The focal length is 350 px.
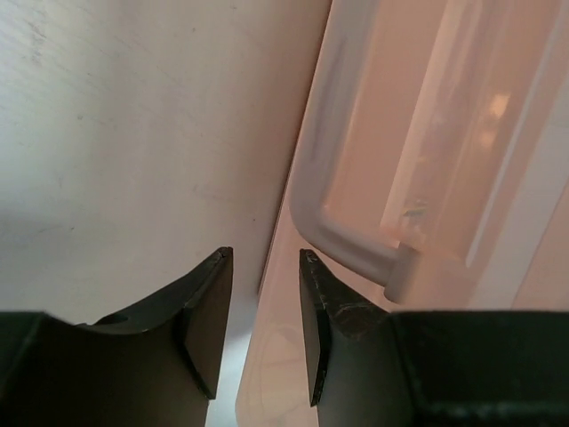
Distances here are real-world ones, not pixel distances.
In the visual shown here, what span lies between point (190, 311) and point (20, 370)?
0.05m

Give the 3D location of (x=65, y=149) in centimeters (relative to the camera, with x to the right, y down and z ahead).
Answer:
(-9.5, -3.0, 15.5)

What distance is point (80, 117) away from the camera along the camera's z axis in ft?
0.51

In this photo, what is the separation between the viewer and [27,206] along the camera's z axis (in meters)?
0.15

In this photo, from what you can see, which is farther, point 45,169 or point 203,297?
point 45,169

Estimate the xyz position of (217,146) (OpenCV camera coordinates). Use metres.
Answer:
(-0.041, -0.048, 0.239)

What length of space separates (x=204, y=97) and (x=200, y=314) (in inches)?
6.27

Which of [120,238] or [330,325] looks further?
[120,238]

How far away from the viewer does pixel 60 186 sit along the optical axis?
0.16m

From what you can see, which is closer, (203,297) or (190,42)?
(203,297)

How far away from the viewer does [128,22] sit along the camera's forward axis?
0.16m

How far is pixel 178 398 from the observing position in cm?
7.5

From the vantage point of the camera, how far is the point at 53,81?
142mm

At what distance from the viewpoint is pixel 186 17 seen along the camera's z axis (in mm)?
184

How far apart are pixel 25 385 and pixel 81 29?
15.5 centimetres

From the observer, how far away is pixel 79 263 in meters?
0.18

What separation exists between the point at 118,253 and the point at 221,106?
11.3 centimetres

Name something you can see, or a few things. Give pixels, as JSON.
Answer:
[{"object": "pale handle", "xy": [351, 250]}]
